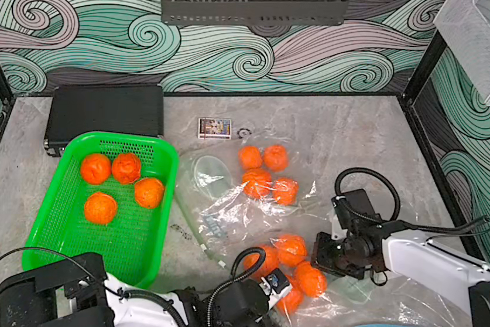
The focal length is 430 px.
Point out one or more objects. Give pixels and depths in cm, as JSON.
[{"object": "orange fruit taken out", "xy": [95, 168], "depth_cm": 98.7}, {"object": "small card box", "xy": [209, 128], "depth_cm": 113.5}]
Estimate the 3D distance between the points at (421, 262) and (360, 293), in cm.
31.9
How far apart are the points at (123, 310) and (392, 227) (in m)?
0.435
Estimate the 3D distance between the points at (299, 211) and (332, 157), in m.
0.198
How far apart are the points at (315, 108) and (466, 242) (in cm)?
48.4
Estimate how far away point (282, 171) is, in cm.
105.4
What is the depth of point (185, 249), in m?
0.936
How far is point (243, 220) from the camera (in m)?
0.949
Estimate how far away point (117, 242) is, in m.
0.936
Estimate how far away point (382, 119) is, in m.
1.187
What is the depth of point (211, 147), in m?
1.077
